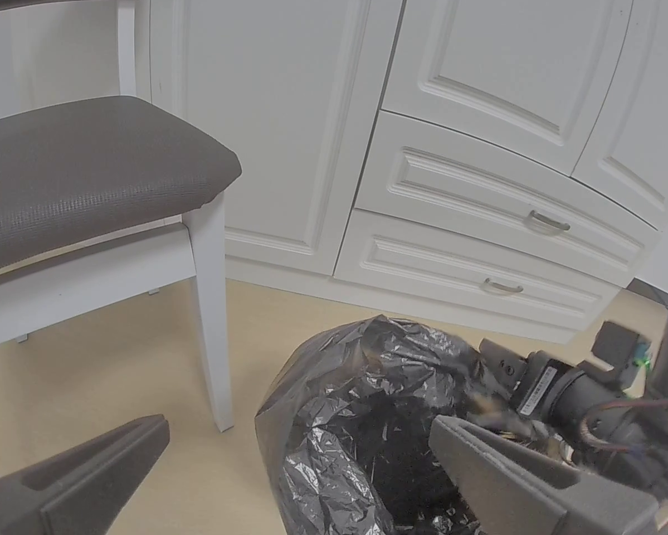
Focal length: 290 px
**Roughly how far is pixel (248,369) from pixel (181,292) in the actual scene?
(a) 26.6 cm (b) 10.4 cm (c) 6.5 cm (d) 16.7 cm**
a

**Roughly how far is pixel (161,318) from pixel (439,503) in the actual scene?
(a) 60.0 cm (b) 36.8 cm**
a

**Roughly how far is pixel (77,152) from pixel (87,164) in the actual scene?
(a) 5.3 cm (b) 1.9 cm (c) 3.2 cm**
c

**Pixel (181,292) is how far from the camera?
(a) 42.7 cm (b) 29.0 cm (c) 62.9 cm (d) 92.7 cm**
c

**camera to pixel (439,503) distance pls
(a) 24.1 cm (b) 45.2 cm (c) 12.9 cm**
a

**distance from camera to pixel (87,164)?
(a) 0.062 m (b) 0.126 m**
b

